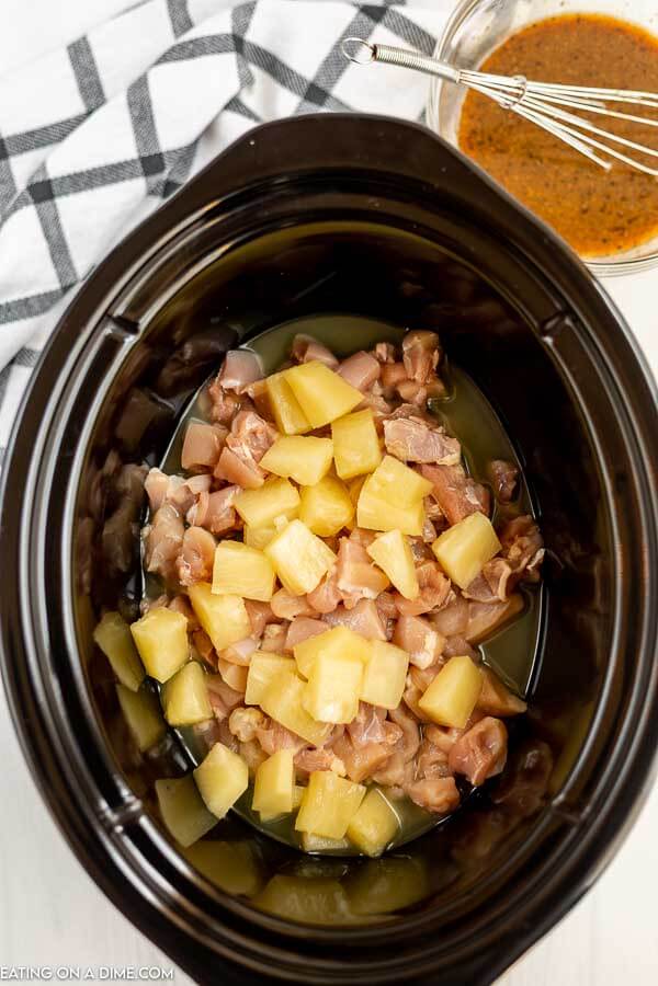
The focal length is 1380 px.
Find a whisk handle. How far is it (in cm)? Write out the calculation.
Pixel: (396, 58)
Edges: (341, 45), (460, 73)
Span in the image = √((460 - 341)² + (73 - 45)²) = 122 px
True span ≈ 6.3 cm
Depth = focal length × true span / span in the image = 1380 × 6.3 / 122 = 71.3 cm
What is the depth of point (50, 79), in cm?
77.5
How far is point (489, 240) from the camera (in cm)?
67.0
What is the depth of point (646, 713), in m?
0.649
